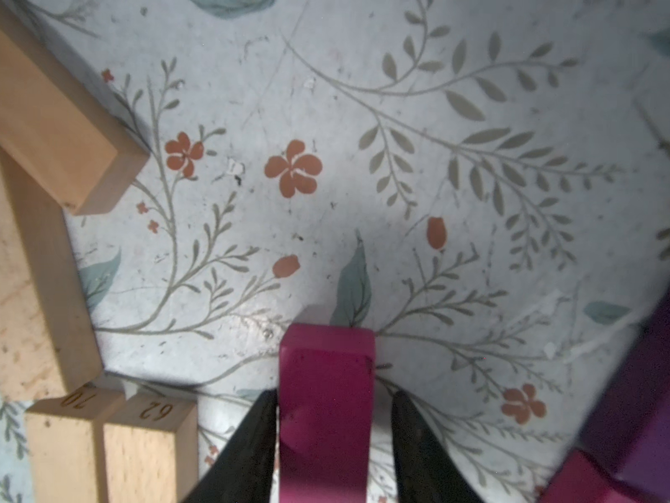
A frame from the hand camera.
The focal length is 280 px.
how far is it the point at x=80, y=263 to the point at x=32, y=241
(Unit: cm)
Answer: Roughly 1.5 cm
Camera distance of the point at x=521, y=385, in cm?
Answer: Roughly 9.4 cm
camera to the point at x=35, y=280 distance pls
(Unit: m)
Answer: Roughly 0.088 m
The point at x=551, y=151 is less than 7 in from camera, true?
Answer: Yes
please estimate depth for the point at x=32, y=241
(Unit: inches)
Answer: Roughly 3.4 in
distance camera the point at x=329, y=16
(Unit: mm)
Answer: Roughly 80 mm
